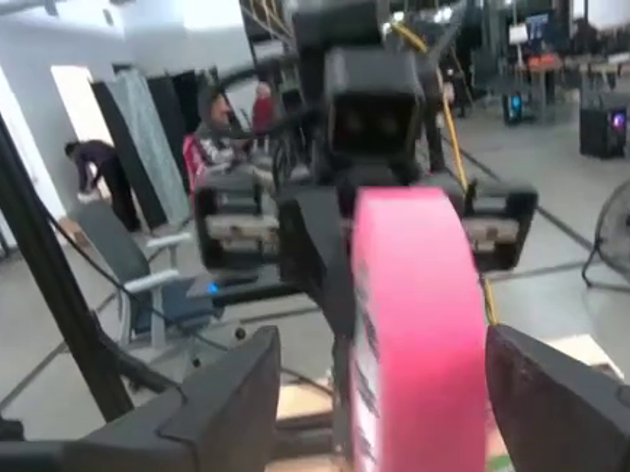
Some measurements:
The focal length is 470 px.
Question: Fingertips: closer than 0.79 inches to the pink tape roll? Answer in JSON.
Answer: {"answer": true}

